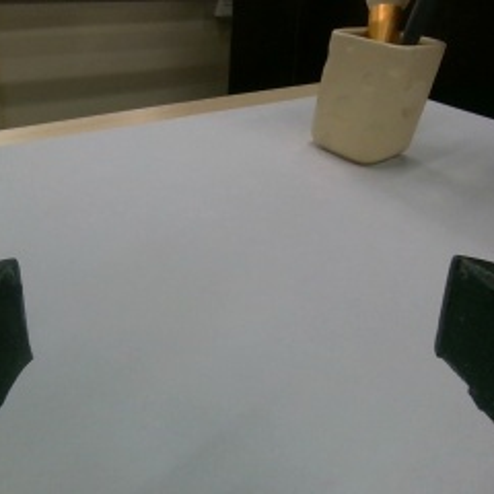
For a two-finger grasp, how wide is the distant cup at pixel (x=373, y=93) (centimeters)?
Maybe 9.7 cm.

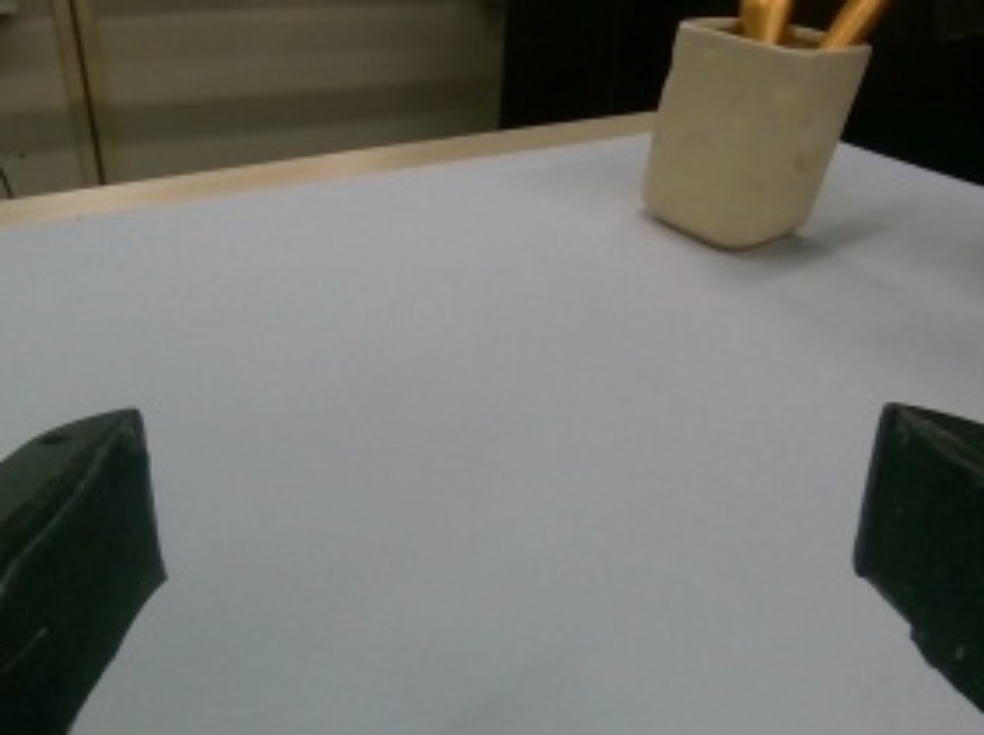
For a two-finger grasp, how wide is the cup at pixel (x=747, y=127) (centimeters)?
Maybe 9.6 cm.

